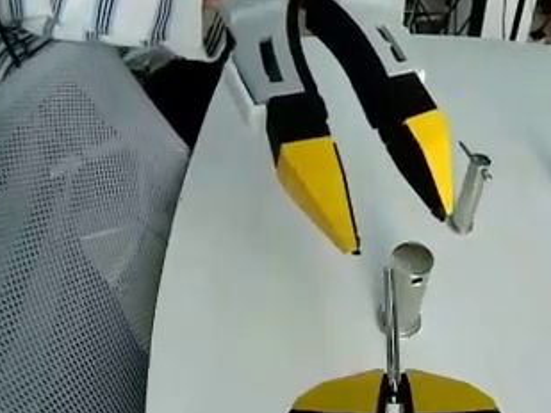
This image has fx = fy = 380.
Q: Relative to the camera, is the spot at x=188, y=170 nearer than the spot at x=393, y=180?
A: Nope.
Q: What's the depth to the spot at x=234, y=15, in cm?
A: 14.4 centimetres.
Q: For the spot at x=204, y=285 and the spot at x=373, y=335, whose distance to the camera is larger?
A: The spot at x=204, y=285.
